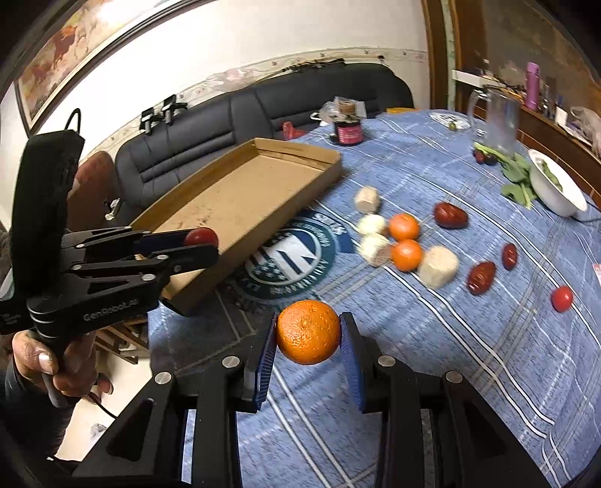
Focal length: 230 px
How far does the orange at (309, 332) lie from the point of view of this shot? 0.103 m
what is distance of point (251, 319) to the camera 0.209 m
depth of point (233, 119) 0.995 m
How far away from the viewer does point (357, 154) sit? 0.373 m
